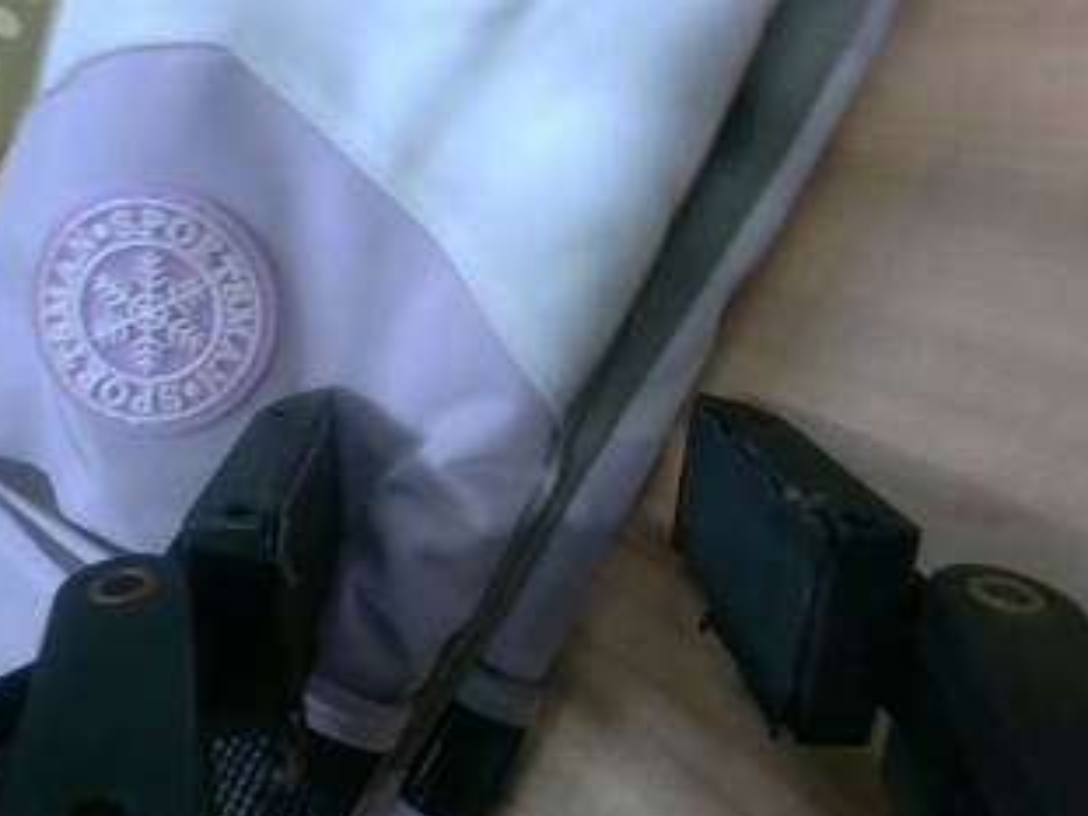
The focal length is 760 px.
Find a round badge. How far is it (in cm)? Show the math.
Position in the image: (155, 313)
Edge pixels: (157, 194), (157, 429)
Size in pixels = 429 - 194 = 235 px
Real size ≈ 3.1 cm
Depth = focal length * real size / size in pixels = 760 * 3.1 / 235 = 10.0 cm
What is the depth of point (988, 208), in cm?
11.1
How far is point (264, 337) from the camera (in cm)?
10.1
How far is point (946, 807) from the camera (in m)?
0.063
